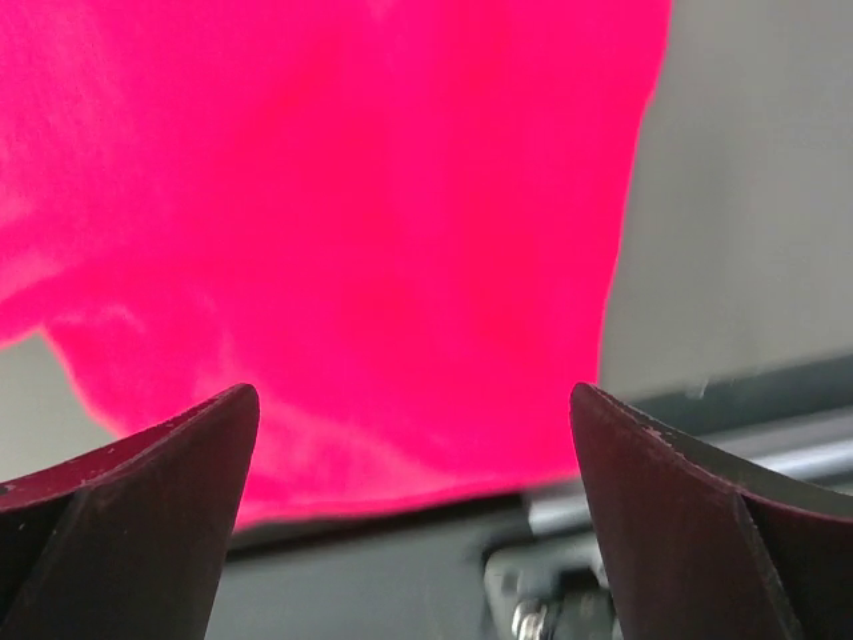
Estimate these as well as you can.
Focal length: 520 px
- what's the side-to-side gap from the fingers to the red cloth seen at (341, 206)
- Left by 0.02m
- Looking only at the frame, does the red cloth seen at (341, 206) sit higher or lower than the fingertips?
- Higher
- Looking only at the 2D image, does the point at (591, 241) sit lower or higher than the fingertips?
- Higher
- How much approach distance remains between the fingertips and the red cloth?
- 0.06m
